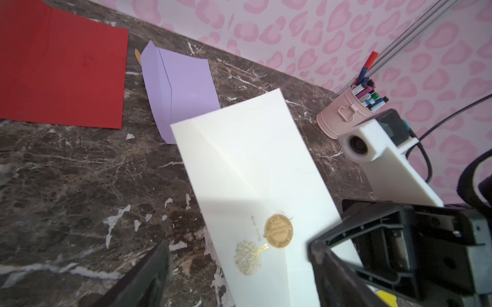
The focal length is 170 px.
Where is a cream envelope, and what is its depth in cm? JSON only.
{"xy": [255, 177], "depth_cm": 14.6}
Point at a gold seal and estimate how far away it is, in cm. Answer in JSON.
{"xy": [279, 230], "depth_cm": 13.9}
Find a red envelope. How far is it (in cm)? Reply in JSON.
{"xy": [64, 53], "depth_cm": 24.4}
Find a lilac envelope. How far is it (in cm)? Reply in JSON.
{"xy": [180, 87], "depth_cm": 32.0}
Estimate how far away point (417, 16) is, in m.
0.560
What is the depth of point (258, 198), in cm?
14.2
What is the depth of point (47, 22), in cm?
25.4
